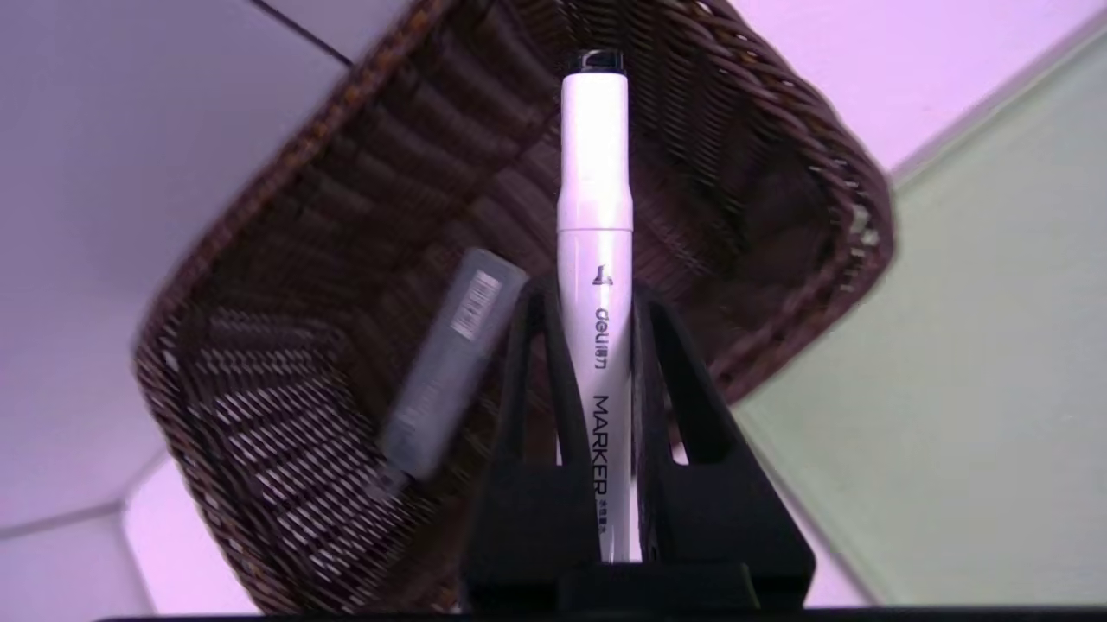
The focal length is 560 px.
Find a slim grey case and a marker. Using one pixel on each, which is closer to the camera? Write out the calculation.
Slim grey case: at (450, 367), depth ≈ 29.2 cm
Marker: at (596, 199), depth ≈ 11.8 cm
Comparison: 11.8 < 29.2
Closer to the camera: marker
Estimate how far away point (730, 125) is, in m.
0.206
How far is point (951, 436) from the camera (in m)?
0.237
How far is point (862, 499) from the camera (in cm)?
24.8
